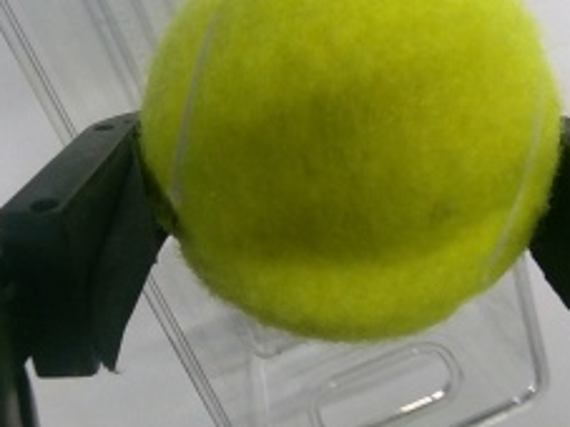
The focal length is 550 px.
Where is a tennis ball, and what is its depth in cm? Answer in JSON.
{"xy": [350, 111], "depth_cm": 8.1}
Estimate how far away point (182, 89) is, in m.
0.09
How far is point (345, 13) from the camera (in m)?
0.08
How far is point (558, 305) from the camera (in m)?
0.24
